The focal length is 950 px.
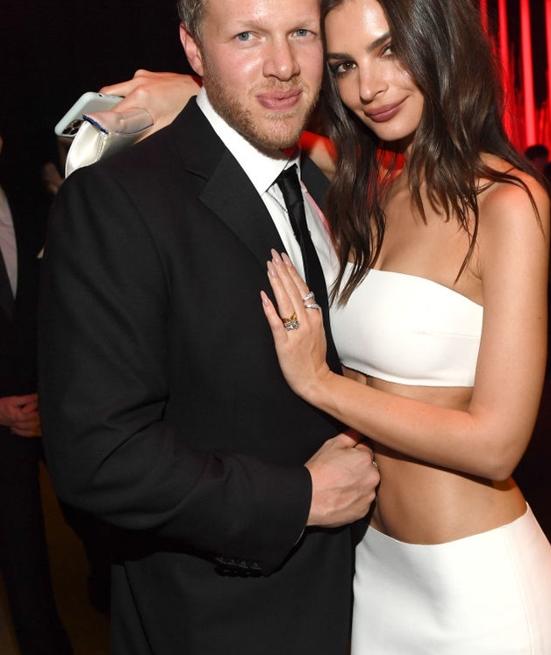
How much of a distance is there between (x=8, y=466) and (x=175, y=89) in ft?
5.45

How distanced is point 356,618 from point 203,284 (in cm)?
87

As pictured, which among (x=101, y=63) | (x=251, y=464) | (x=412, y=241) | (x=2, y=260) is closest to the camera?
(x=251, y=464)

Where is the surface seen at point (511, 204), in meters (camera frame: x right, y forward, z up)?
(0.45, 1.78, 0.23)

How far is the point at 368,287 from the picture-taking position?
1982mm

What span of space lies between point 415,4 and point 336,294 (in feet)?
2.03

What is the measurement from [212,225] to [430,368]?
54cm

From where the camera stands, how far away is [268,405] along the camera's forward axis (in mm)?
1732

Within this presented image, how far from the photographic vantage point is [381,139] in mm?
2188

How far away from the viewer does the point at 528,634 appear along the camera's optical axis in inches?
73.8

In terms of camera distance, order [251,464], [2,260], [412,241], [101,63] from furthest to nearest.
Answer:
1. [101,63]
2. [2,260]
3. [412,241]
4. [251,464]

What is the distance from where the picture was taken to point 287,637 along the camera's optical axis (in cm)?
177

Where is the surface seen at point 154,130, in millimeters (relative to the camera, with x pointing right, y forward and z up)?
(-252, 1969, 411)

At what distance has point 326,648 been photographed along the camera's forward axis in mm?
1829

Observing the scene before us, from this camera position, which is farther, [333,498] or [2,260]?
[2,260]

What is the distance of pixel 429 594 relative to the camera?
1.93 meters

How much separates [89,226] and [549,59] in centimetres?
1040

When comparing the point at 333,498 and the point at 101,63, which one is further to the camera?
the point at 101,63

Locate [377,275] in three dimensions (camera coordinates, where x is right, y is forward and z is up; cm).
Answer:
(22, 199, 11)

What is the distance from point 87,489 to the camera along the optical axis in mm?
1568

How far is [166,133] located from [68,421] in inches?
23.0

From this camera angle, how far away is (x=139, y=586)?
181cm
